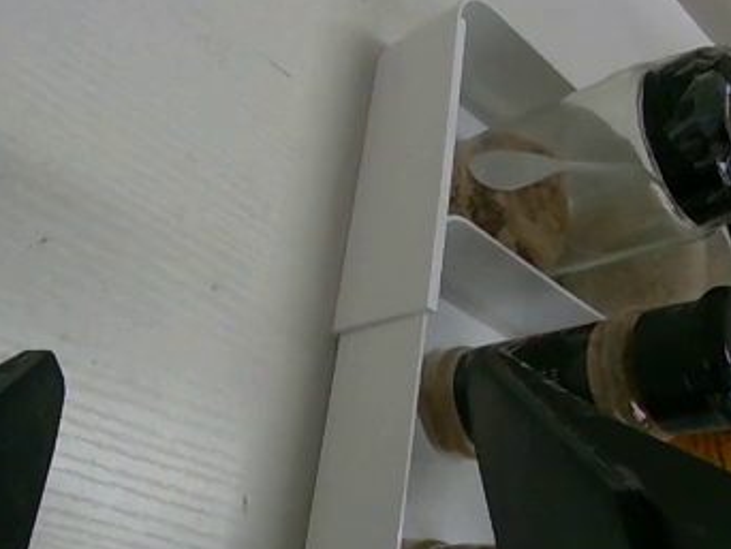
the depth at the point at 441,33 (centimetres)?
Roughly 30.3 cm.
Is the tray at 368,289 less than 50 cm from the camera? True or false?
True
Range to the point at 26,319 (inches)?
Around 8.0 in.
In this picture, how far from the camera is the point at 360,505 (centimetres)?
The point at 360,505 sits about 23.5 cm away.
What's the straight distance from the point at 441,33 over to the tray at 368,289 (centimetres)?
10.0 cm
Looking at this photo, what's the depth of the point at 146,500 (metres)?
Roughly 0.215 m from the viewpoint.
